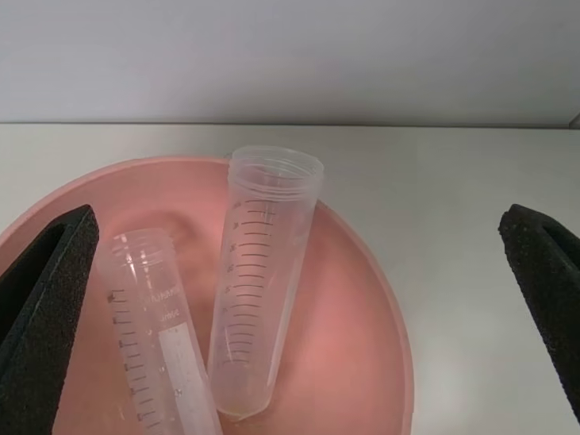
Point [311, 340] is how far from the pink bowl at [328, 367]? -> 1.5 cm
Need the camera-distance difference: the pink bowl at [328, 367] minus point [24, 304]. -> 11.6 cm
What's the depth to point [366, 54]? -> 24.1 cm
Tell me the distance from the viewpoint to point [365, 76]. -> 25.5 cm
